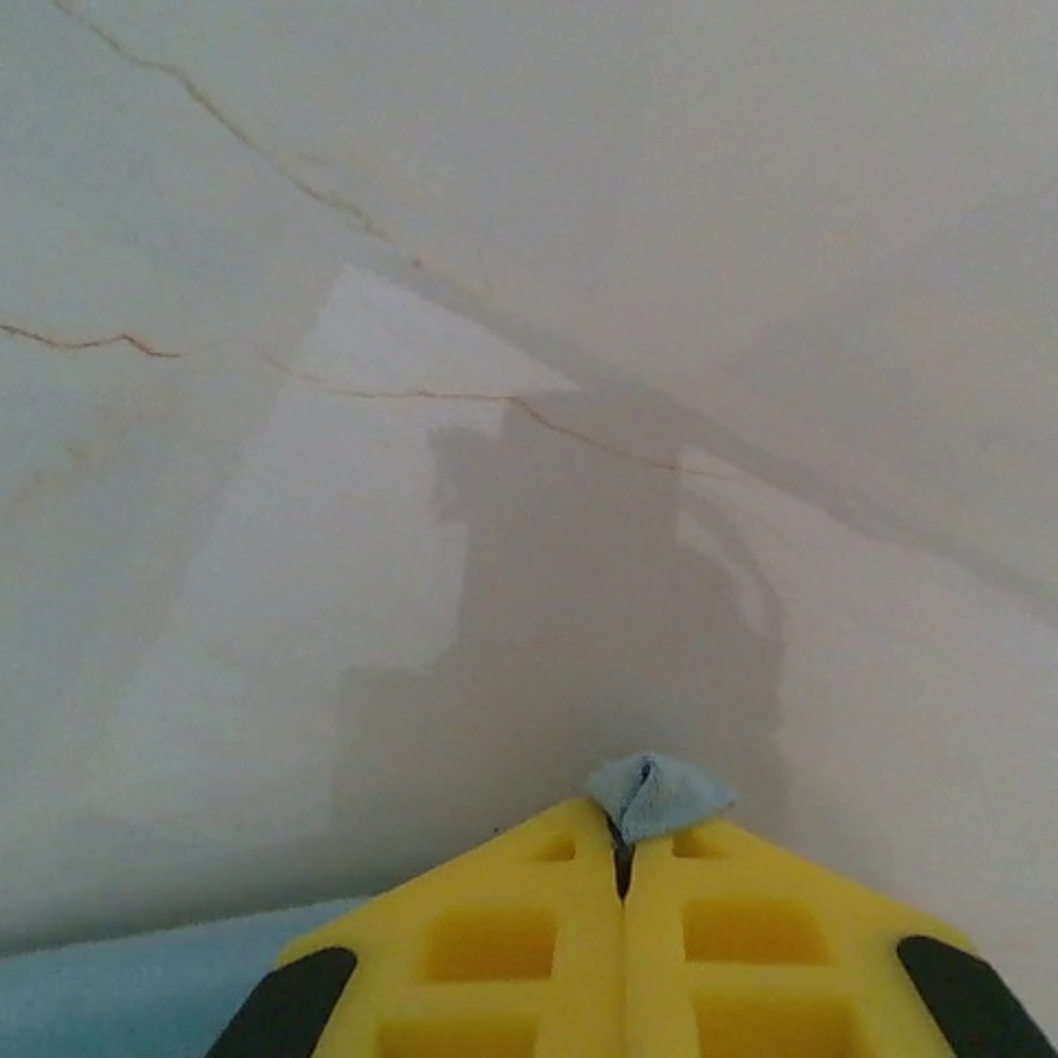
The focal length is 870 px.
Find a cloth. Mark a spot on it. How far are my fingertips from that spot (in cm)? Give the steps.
Where the fingertips would meet: at (628, 850), depth: about 9.4 cm
Cloth: at (653, 794), depth: about 8.7 cm
Forward = object depth - fingertip depth = 8.7 - 9.4 = -0.7 cm
Right of the fingertips: about 0.2 cm
Down from the fingertips: about -0.8 cm
Straight-line distance = sqrt(forward^2 + right^2 + down^2) = sqrt((-0.7)^2 + 0.2^2 + (-0.8)^2) = 1.1 cm
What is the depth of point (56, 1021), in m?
0.095
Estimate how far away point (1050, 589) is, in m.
0.108
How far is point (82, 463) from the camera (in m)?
0.100
